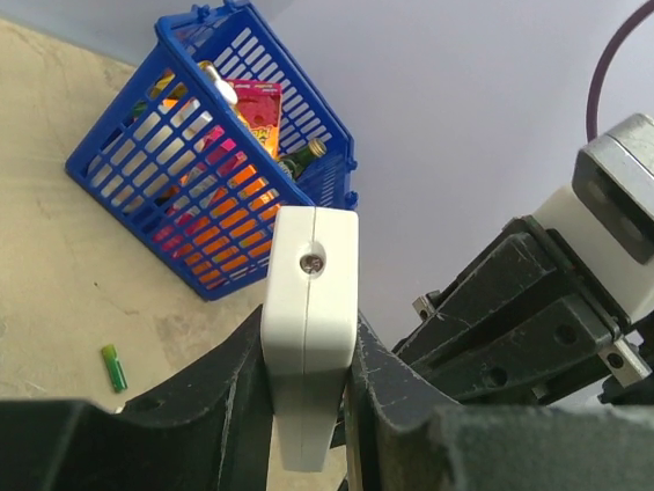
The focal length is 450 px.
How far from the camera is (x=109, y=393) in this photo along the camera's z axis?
39.9cm

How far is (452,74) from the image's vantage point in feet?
2.474

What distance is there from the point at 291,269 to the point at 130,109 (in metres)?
0.410

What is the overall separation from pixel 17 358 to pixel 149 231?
0.668 ft

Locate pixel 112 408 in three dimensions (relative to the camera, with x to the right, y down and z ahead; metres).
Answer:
(-0.186, 0.141, 0.393)

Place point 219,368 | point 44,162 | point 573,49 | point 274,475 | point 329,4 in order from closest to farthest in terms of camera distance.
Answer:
point 219,368 < point 44,162 < point 274,475 < point 573,49 < point 329,4

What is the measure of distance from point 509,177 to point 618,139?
62.7 cm

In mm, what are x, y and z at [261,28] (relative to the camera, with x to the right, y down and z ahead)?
(-104, -343, 709)

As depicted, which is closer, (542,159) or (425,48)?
(542,159)

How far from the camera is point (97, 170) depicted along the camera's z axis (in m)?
0.480

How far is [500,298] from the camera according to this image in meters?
0.184

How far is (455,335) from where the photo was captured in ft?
0.630

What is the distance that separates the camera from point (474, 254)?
2.510ft

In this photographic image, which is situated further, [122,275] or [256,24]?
[256,24]

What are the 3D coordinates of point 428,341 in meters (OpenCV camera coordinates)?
(0.045, 0.042, 0.196)

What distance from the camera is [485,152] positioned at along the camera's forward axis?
0.745 metres

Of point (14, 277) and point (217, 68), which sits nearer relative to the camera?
point (14, 277)

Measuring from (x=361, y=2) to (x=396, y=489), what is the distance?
0.884 m

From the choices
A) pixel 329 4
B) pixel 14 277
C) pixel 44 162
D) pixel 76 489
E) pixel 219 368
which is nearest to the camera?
pixel 76 489

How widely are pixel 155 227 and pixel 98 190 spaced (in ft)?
0.231

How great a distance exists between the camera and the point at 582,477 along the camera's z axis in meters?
0.030

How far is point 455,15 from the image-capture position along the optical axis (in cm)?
74.4

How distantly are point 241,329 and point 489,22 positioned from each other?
0.774m
